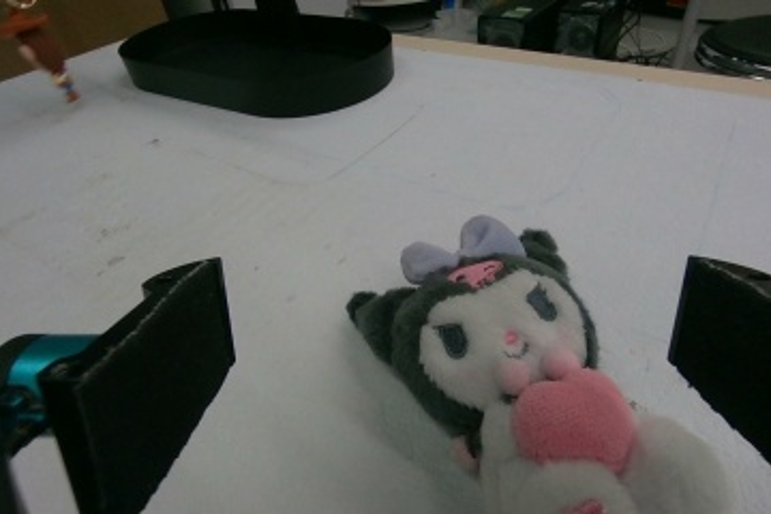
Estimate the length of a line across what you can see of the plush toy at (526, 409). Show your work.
Physical span ≈ 5.0 cm
Edges: (460, 460), (597, 357)
Span in pixels = √((597 - 460)² + (460 - 357)²) = 171 px
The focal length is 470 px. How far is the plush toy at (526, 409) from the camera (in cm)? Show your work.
Depth = focal length · physical span / span in pixels = 470 · 5.0 / 171 = 13.7 cm
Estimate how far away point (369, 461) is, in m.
0.159
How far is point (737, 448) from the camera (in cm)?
15.1
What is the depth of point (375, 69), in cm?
37.4
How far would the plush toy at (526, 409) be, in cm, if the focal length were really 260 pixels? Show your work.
Depth = focal length · physical span / span in pixels = 260 · 5.0 / 171 = 7.6 cm
